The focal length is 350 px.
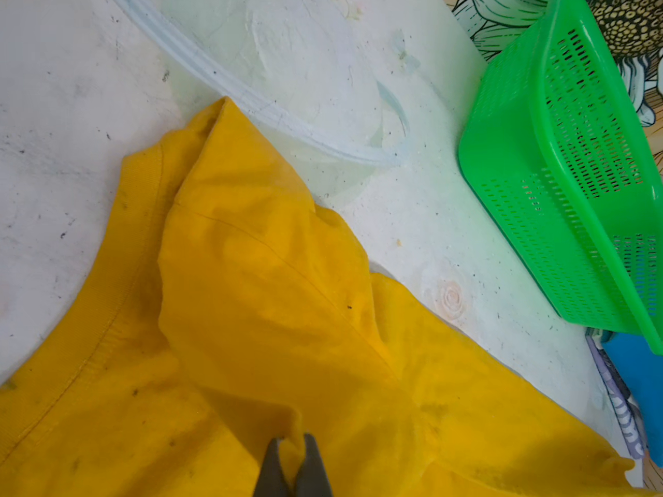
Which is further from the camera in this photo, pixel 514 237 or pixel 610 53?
pixel 610 53

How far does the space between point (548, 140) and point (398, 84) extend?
0.454 feet

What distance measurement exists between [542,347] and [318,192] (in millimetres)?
370

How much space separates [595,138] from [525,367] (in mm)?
320

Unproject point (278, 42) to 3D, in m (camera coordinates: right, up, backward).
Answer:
(-0.042, 0.145, -0.265)

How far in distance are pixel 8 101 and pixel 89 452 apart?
0.159 meters

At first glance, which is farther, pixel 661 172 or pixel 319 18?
pixel 661 172

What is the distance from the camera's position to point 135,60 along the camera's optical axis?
0.193m

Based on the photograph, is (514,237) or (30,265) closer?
(30,265)

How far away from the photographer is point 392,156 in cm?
33.1

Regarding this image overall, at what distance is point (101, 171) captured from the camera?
0.172 metres

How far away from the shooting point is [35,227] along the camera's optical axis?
0.150 meters

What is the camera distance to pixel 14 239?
14.4 centimetres

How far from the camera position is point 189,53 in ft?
0.709

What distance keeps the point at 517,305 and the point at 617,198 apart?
0.912 feet

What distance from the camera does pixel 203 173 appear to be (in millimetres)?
190

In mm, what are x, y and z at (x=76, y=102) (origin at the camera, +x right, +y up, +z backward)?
(-133, 71, -170)

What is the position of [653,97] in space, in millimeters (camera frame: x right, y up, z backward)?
(417, 184, -517)

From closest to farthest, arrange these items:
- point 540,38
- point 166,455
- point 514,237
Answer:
point 166,455
point 540,38
point 514,237

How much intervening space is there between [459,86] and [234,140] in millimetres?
329

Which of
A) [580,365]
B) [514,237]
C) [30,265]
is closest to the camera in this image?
[30,265]

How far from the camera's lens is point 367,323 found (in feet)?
0.778

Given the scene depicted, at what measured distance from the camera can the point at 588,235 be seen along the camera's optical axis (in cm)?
36.5
